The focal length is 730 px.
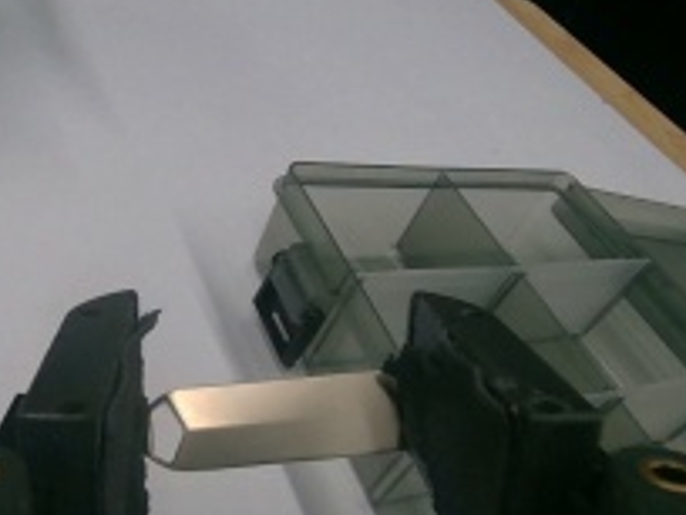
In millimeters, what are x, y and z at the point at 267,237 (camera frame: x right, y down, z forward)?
(-26, -7, 248)

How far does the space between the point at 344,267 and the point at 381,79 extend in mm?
227

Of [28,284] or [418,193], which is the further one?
[418,193]

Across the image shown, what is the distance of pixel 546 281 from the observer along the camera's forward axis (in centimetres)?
25.8

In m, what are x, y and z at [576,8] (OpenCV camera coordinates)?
(0.408, -0.444, 1.437)

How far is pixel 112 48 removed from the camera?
0.330m

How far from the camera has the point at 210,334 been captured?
0.228 m

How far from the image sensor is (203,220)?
268 mm

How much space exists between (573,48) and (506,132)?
0.232 meters

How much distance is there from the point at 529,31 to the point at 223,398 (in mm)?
569

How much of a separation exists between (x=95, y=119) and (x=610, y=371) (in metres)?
0.221

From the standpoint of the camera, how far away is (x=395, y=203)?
0.885 ft

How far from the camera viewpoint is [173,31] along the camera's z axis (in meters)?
0.362

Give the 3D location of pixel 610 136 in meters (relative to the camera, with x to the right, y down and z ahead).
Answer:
(0.152, -0.070, 0.466)

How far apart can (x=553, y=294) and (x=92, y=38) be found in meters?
0.228

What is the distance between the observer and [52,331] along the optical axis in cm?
20.3

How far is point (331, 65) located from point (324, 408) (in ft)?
1.088

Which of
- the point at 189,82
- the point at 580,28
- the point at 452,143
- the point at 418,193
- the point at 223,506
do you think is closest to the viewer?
the point at 223,506

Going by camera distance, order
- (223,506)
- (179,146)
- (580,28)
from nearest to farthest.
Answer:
(223,506)
(179,146)
(580,28)

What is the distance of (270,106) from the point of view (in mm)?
346

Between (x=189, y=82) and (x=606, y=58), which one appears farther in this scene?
(x=606, y=58)

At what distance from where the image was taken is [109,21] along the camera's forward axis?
34.6 cm

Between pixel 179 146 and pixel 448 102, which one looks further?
pixel 448 102
